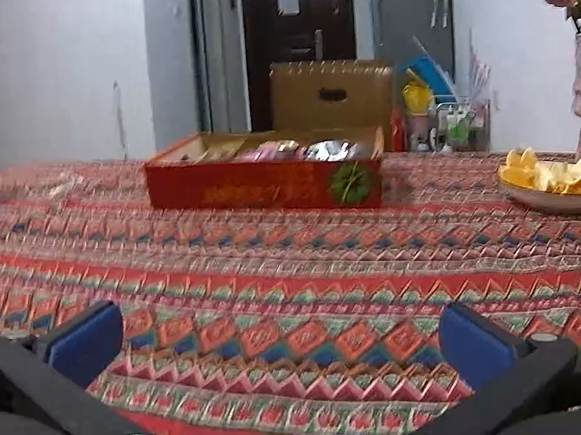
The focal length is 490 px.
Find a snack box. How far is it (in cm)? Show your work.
Pixel: (181, 181)
Opposite edges: (144, 169), (380, 167)
Size in the image = √((380 - 144)² + (169 - 167)²) = 236 px
True size ≈ 30.9 cm
Depth = focal length · true size / size in the image = 490 · 30.9 / 236 = 64.2 cm
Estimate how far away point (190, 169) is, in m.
0.625
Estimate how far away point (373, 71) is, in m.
1.419
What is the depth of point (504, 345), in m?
0.093
